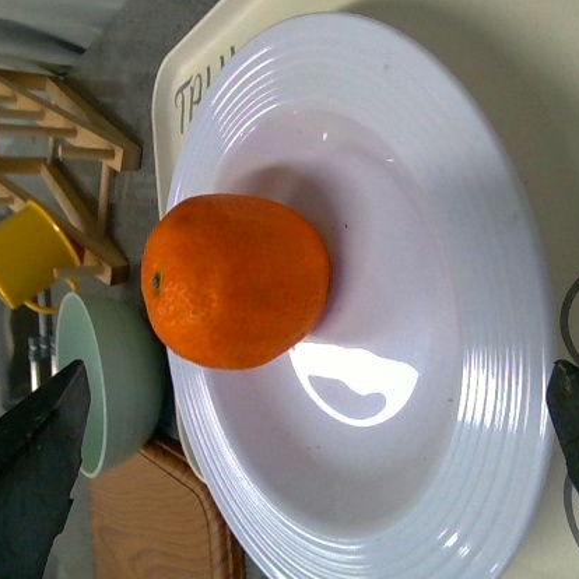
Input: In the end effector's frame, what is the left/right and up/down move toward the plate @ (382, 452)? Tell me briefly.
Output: Just 37 mm right and 100 mm down.
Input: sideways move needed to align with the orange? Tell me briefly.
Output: Looks like 18 mm left.
